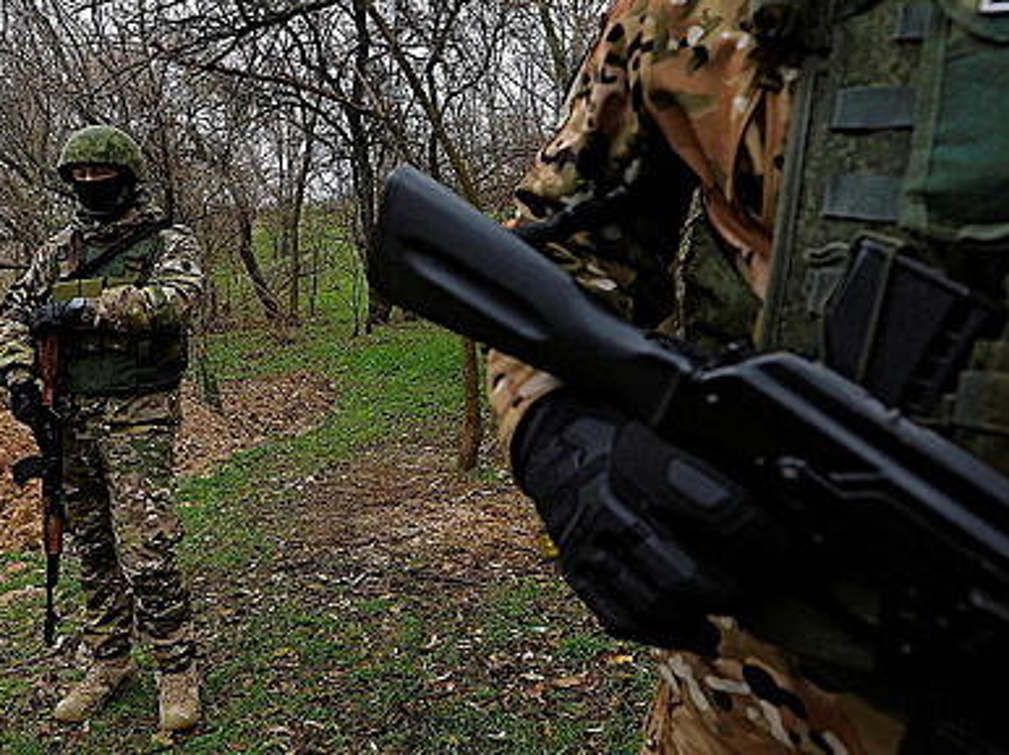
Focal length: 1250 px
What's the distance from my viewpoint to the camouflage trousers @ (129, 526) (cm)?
About 349 cm

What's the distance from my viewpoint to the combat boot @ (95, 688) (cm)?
About 374 cm

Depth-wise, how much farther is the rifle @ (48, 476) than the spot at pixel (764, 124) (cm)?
About 196 cm

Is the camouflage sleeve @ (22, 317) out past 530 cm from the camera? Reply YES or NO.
NO

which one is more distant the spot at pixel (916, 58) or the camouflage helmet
The camouflage helmet

